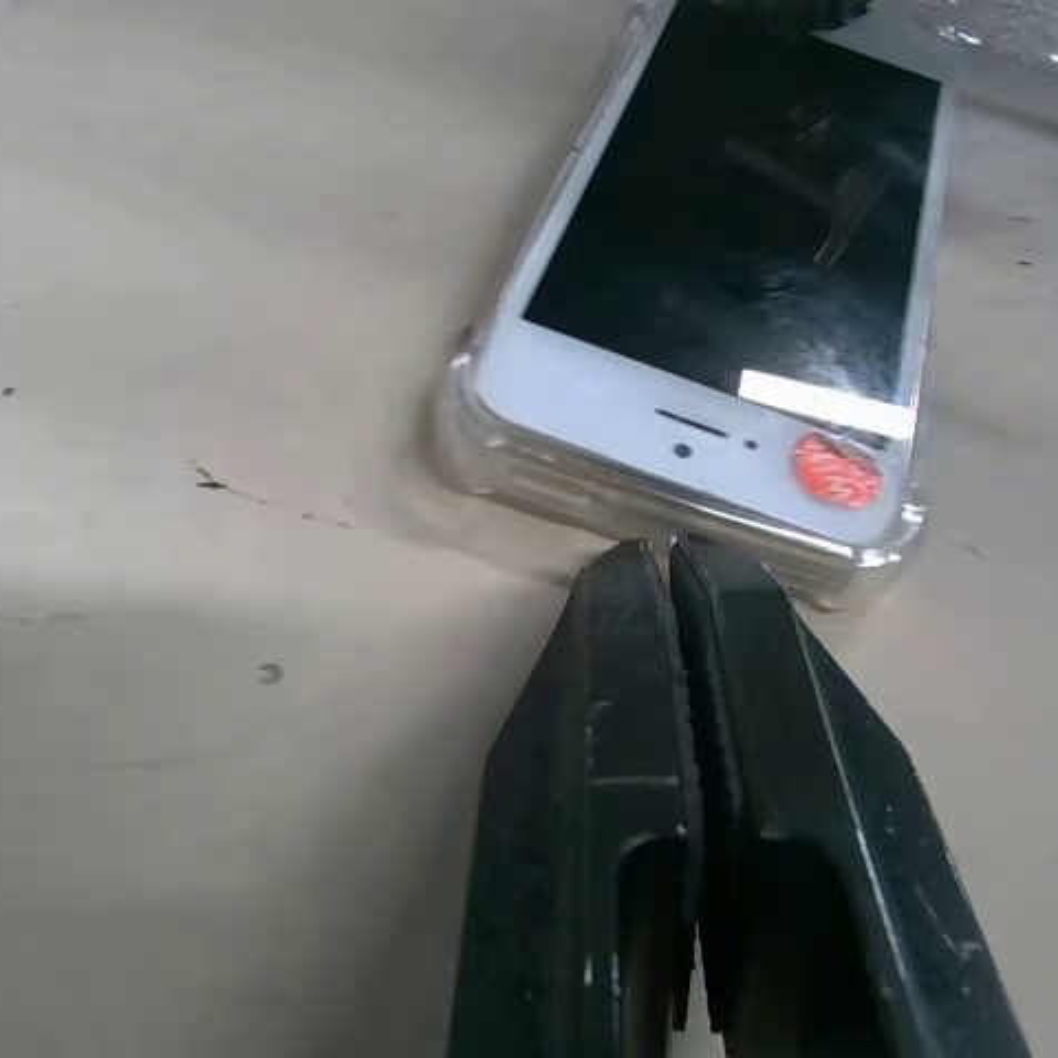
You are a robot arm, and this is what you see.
Q1. what depth is the phone at
[millimetres] A rough figure will do. Digits only.
A1. 121

Q2. How far would I have to move to get from the phone seen at column 704, row 331 to the small red sticker seen at column 840, row 474 in a straight line? [millimetres] A rough figure will do. Digits only.
A2. 28

Q3. Tell me the width of the small red sticker in the real world. [millimetres] A rough figure will do. Digits only.
A3. 11

